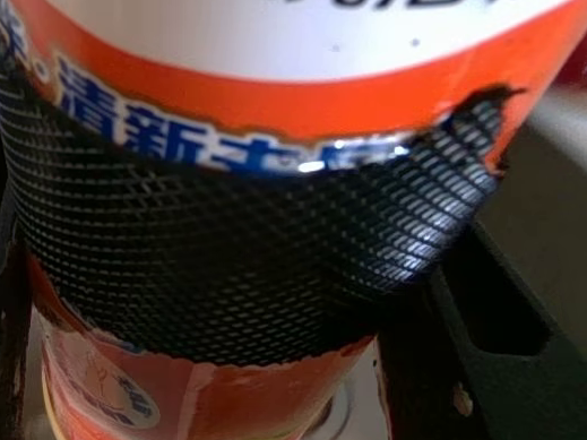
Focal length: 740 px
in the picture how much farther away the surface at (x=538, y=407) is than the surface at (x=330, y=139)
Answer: 2.3 cm
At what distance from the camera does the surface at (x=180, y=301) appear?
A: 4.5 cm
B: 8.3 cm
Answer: B: 8.3 cm
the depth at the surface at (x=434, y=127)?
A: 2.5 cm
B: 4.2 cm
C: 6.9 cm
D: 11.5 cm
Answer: C: 6.9 cm
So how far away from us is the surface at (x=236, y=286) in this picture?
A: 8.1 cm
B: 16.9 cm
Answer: A: 8.1 cm
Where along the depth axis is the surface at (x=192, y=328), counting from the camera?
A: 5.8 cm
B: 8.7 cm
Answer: B: 8.7 cm
